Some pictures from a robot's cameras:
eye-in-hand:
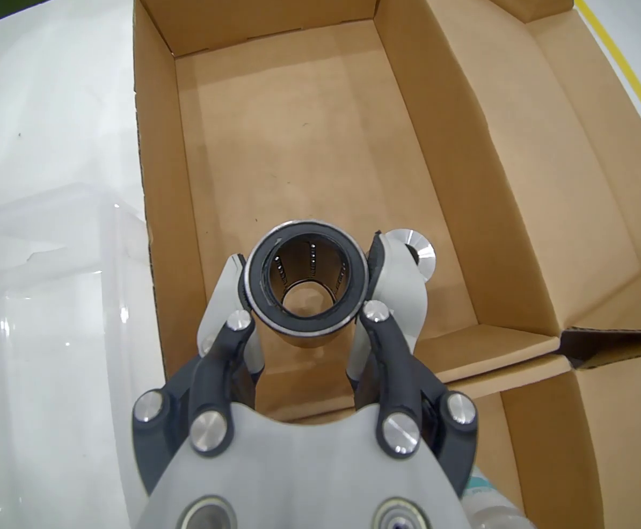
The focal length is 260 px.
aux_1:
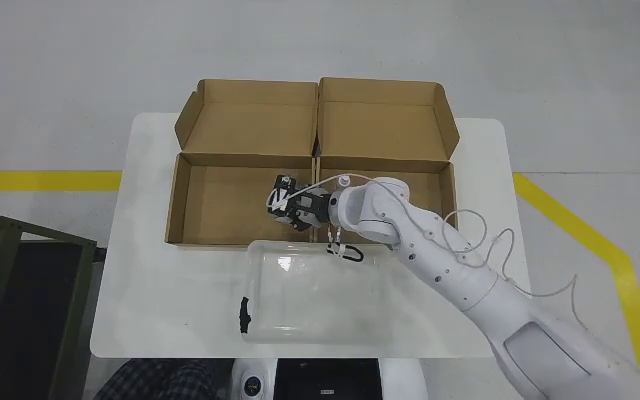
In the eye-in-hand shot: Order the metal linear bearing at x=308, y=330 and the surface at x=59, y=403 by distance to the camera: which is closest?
the metal linear bearing at x=308, y=330
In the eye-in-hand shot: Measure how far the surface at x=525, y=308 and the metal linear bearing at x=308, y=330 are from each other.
138 millimeters
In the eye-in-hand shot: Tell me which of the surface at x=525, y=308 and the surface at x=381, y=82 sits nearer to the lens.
the surface at x=525, y=308
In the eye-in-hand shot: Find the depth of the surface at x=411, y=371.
74 millimeters
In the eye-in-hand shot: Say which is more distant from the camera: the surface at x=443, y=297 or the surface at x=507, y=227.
the surface at x=443, y=297
